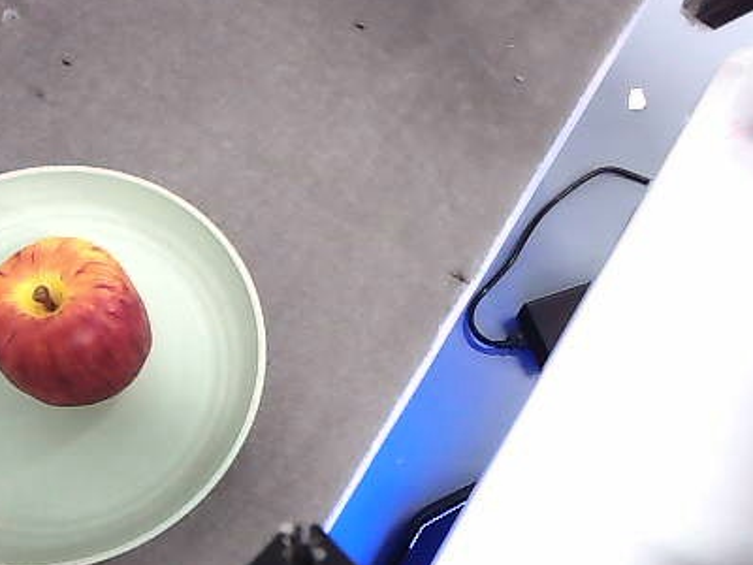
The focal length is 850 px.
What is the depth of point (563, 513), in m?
0.408
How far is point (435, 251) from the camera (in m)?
0.454
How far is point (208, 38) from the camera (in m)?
0.494
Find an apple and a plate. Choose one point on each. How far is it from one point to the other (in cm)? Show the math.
Apple: pixel (64, 324), depth ~ 35.5 cm
Plate: pixel (6, 483), depth ~ 40.4 cm
Offset in the image plane ~ 8.2 cm
Depth offset = 40.4 - 35.5 = 4.9 cm
Total distance = sqrt(offset in the image plane**2 + depth offset**2) = sqrt(8.2**2 + 4.9**2) = 9.6 cm
